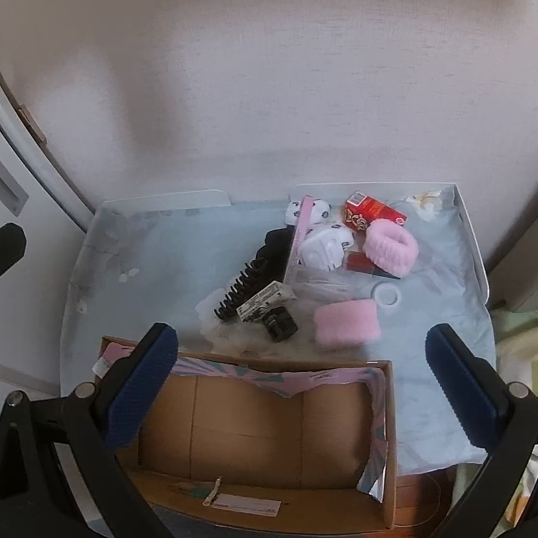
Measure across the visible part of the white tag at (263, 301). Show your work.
Physical size ~ 6.8 cm
Edges: (239, 317), (288, 287)
Size in the image = sqrt((288 - 239)**2 + (317 - 287)**2) = 57 px
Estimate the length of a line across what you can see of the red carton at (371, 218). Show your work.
Physical size ~ 4.5 cm
Edges: (366, 231), (380, 201)
Size in the image = sqrt((380 - 366)**2 + (231 - 201)**2) = 33 px
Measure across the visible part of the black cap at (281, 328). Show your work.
Physical size ~ 4.0 cm
Edges: (271, 310), (288, 339)
Size in the image = sqrt((288 - 271)**2 + (339 - 310)**2) = 34 px
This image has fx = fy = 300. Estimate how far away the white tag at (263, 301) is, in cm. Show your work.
Depth = focal length * physical size / size in the image = 300 * 6.8 / 57 = 35.8 cm
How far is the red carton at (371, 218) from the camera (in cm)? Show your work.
Depth = focal length * physical size / size in the image = 300 * 4.5 / 33 = 40.9 cm
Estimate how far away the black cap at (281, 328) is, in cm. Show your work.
Depth = focal length * physical size / size in the image = 300 * 4.0 / 34 = 35.3 cm
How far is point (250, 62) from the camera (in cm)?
27.0
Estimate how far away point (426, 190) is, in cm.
41.2
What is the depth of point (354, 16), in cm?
22.0
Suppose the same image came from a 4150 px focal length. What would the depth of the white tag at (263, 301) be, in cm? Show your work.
Depth = focal length * physical size / size in the image = 4150 * 6.8 / 57 = 495.1 cm
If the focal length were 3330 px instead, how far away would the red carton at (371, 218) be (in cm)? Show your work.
Depth = focal length * physical size / size in the image = 3330 * 4.5 / 33 = 454.1 cm
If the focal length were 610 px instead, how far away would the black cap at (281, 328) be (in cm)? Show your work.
Depth = focal length * physical size / size in the image = 610 * 4.0 / 34 = 71.8 cm
